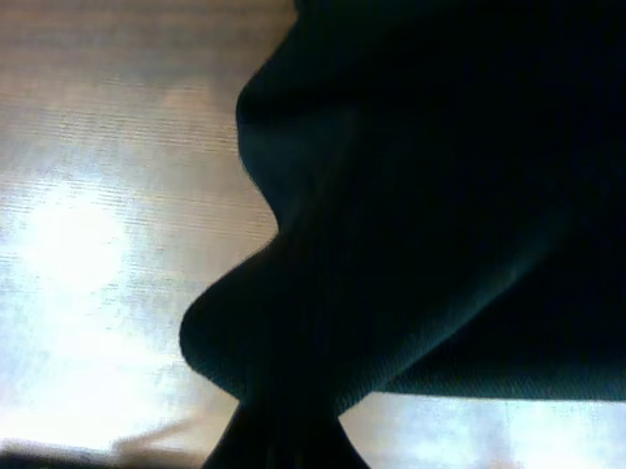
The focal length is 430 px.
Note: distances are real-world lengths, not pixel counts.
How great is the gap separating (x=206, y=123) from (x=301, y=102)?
0.042 m

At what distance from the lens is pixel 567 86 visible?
0.490 feet

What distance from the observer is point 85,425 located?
0.984ft

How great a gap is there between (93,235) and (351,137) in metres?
0.137

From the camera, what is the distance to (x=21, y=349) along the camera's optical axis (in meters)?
0.256

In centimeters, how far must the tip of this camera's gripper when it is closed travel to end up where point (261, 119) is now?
9.8

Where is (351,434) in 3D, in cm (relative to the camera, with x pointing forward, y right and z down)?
(28.2, 2.5, 13.3)

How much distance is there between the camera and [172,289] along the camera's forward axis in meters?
0.219

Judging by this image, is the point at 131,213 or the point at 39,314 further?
the point at 39,314

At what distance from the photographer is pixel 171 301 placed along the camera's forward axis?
8.82 inches

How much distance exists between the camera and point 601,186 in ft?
0.520

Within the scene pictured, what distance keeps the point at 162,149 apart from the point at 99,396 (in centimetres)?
19.7

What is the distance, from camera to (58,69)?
0.159m

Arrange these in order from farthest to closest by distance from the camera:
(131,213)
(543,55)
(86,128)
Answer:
(131,213), (86,128), (543,55)

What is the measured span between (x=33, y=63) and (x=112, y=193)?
2.35 inches

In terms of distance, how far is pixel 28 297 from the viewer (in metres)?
0.230

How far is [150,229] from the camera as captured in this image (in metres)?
0.199

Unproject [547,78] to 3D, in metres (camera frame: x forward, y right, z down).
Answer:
(0.149, 0.080, -0.053)

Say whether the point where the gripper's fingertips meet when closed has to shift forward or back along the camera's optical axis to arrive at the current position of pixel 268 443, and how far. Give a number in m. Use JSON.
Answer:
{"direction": "back", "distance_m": 0.033}

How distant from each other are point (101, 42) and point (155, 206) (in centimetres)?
7.1

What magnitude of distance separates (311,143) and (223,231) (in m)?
0.068

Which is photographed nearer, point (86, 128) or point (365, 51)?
point (365, 51)

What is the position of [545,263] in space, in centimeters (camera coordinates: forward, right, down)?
(16.3, 8.7, 1.1)

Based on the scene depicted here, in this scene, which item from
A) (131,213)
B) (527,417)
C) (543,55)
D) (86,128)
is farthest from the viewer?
(527,417)

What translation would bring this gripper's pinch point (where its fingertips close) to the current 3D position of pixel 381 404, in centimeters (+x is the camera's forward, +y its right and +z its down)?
(16.7, 4.8, 7.1)

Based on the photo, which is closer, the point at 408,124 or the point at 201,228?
the point at 408,124

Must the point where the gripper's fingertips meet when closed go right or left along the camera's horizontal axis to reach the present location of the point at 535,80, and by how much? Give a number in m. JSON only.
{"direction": "right", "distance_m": 0.083}
